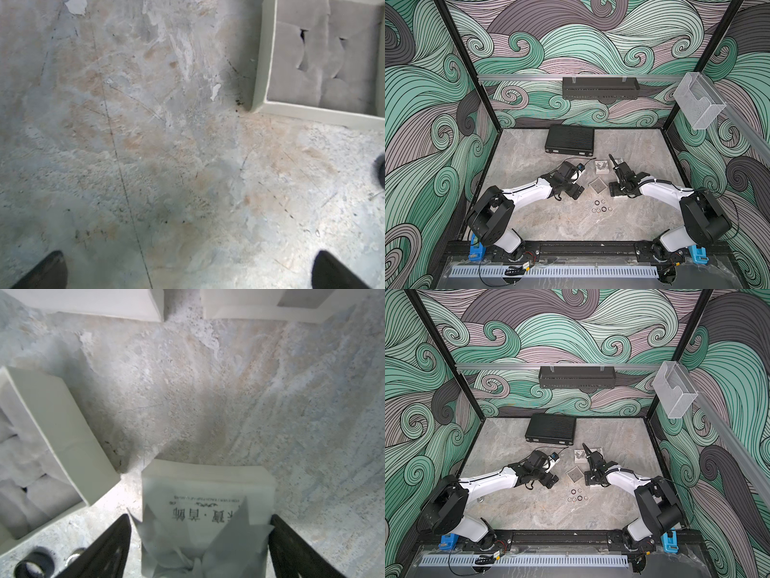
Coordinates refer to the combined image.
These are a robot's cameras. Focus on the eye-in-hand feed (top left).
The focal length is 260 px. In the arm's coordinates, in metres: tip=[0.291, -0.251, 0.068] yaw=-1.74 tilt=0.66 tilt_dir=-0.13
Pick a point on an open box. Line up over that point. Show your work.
Open box: at (326, 116)
Going straight down, the gripper lands at: (192, 222)
Error right in the picture ≈ 0.078 m
Error up in the picture ≈ 0.057 m
Picture right, in the arm's axes = (cos(yaw), sin(yaw)) = (cos(-1.74), sin(-1.74)) = (-0.168, -0.986)
Picture up, in the arm's axes = (-sin(yaw), cos(yaw)) = (0.986, -0.168)
Move = error right * picture right + error up * picture up = 0.078 * (-0.168, -0.986) + 0.057 * (0.986, -0.168) = (0.043, -0.086) m
Goal = tip + move = (0.291, -0.251) + (0.043, -0.086) = (0.334, -0.337) m
Length of the move = sqrt(0.043^2 + (-0.086)^2) = 0.096 m
Lined up to begin with (within 0.02 m)? 0.096 >= 0.02, so no
